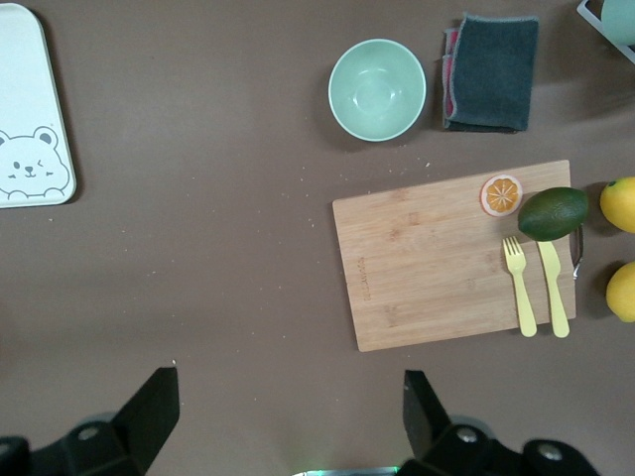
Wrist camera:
(1) Suppose the orange slice at (501, 192) and the mint green bowl at (378, 78) traded containers that were each made to measure. Which would end up not fitting, the orange slice at (501, 192) or the mint green bowl at (378, 78)?
Solution: the mint green bowl
(2) If you stood in front of the camera looking at it, would the wooden cutting board at (429, 278) be on your left?
Solution: yes
